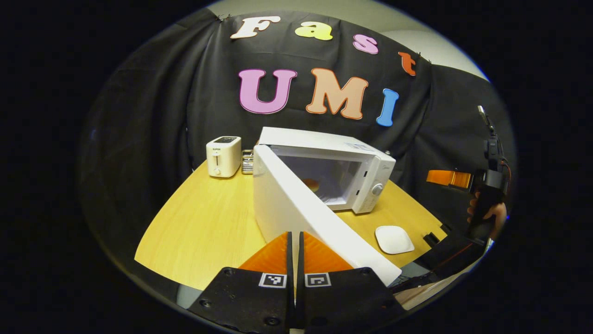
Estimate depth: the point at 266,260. 9.0 centimetres
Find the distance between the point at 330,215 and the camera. 15.5 centimetres
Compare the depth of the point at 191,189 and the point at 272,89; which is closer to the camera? the point at 191,189
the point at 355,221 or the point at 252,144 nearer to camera the point at 355,221
